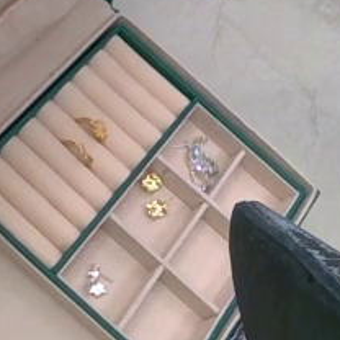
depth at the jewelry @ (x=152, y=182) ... 41.5 cm.
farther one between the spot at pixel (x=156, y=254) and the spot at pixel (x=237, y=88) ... The spot at pixel (x=237, y=88).
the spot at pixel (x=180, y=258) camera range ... 41.1 cm.
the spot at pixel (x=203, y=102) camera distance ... 43.5 cm.
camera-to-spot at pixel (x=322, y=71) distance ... 56.9 cm.
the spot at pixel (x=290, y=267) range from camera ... 11.4 cm.
